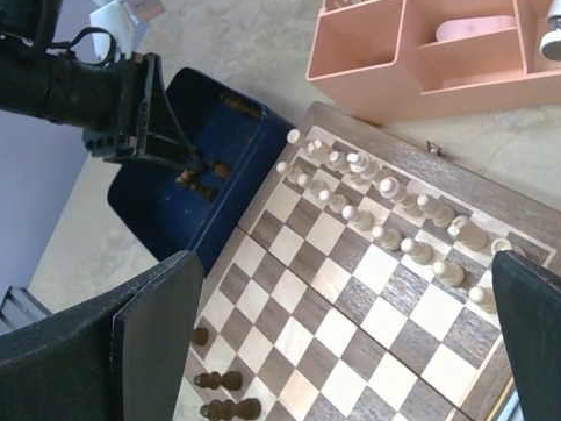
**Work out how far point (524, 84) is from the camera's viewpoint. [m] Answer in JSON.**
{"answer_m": 0.340}

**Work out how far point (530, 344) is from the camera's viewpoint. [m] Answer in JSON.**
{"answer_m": 0.111}

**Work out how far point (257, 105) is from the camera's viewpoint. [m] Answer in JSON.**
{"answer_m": 0.506}

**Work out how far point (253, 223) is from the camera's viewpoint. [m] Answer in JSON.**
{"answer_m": 0.488}

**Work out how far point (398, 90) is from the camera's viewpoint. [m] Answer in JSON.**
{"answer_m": 0.388}

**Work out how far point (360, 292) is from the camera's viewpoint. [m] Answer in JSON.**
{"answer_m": 0.387}

